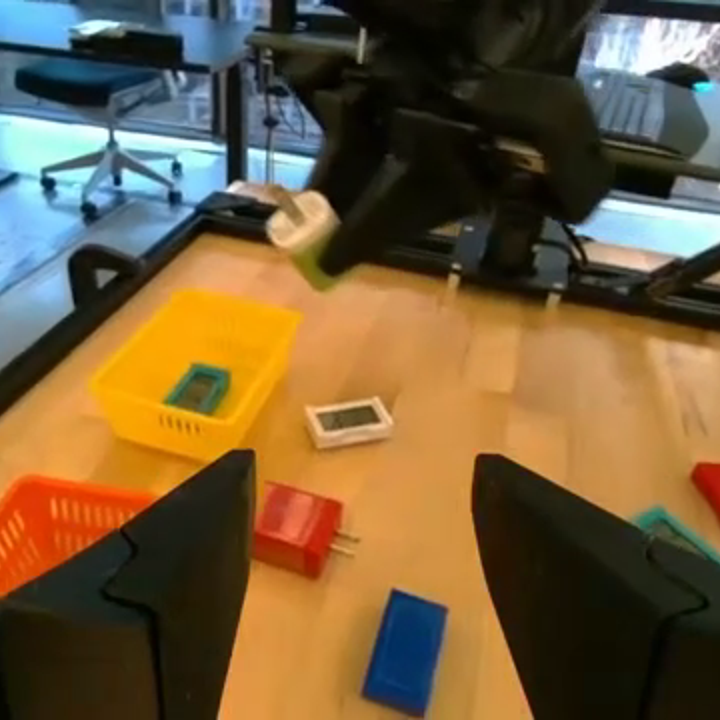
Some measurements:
Identify whether the blue block located at x=411, y=645 is left or right of the gripper in the image. Answer in a sentence.
Answer: The blue block located at x=411, y=645 lies to the gripper's right.
I want to know the distance between the gripper fingertips and the red plug block located at x=301, y=525. Answer in a sentence.
Answer: From the end effector fingertips to the red plug block located at x=301, y=525 it is 303 millimetres.
In the wrist cam view, is the blue block located at x=411, y=645 up or down from where the gripper points, and by how much? Answer in a sentence.
Answer: In the gripper's frame, the blue block located at x=411, y=645 sits relative to its pointing line, up or down, at 207 millimetres down.
How far to go forward till I'm level with the blue block located at x=411, y=645? Answer in a sentence.
Answer: Counting only the direction the gripper points, the blue block located at x=411, y=645 is ahead of the jaw tips by 182 millimetres.
